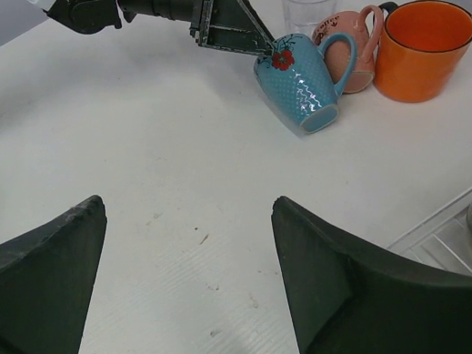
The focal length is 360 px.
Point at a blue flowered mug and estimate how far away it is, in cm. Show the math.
Pixel: (300, 82)
Edge pixels: (267, 100), (355, 57)
Span in the image = √((355 − 267)² + (100 − 57)²) = 98 px
Physical span ≈ 11.2 cm
Distance from the camera = focal length × physical span / span in the image = 360 × 11.2 / 98 = 41.1 cm
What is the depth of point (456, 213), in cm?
35.4
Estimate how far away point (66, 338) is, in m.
0.10
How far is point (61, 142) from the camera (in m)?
0.54
